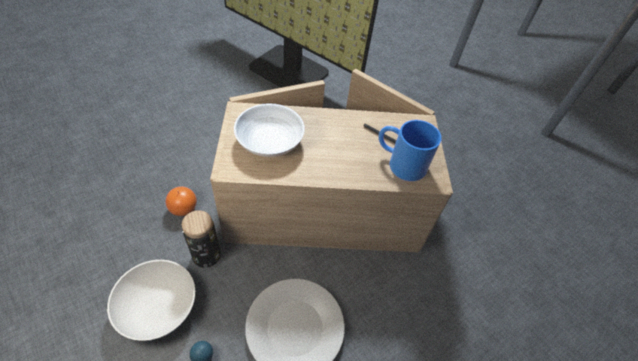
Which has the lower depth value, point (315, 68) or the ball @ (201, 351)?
ball @ (201, 351)
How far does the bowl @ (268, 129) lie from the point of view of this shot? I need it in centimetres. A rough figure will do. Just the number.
83
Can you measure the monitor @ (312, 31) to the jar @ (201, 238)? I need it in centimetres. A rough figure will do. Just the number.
67
